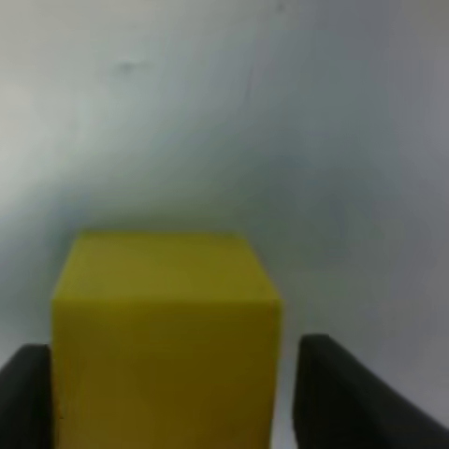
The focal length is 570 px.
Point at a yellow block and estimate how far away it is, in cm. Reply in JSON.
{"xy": [165, 318], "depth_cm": 10.0}
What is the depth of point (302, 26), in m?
0.12
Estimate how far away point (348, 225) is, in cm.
13.1
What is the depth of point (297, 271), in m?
0.13
